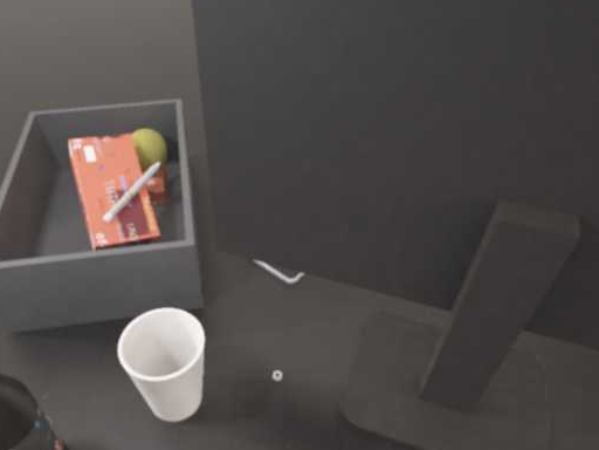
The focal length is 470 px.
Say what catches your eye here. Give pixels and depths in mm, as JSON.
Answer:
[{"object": "box", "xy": [107, 186], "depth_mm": 684}, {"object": "cup", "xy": [165, 355], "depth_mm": 534}]

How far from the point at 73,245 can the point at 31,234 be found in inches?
2.46

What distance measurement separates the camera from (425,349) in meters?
0.600

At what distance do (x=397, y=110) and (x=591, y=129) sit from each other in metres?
0.126

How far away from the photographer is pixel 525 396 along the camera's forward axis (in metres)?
0.560

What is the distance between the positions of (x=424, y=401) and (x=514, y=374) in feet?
0.393

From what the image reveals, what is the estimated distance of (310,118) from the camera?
39.2cm

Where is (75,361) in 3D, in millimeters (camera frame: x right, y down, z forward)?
(-283, 172, 565)

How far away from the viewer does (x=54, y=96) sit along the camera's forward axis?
108.3 centimetres

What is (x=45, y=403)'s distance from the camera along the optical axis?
1.708ft

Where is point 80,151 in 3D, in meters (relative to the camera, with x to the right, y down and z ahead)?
(-0.333, -0.111, 0.694)

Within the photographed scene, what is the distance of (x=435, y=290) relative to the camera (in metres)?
0.471

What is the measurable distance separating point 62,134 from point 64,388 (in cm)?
47.4

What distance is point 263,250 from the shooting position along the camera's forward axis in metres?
0.507

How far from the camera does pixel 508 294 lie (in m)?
0.413
